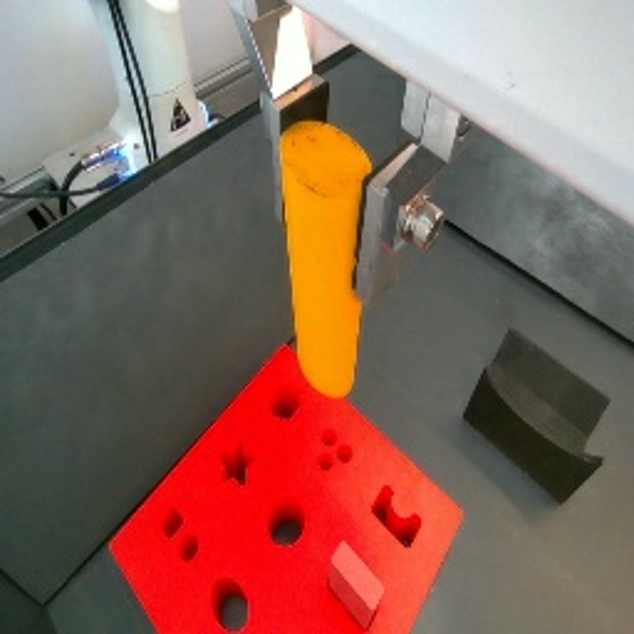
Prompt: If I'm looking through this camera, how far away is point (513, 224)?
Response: Roughly 583 millimetres

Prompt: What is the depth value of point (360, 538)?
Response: Roughly 347 millimetres

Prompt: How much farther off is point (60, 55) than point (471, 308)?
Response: Roughly 167 millimetres

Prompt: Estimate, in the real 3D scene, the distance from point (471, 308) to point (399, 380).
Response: Roughly 148 millimetres

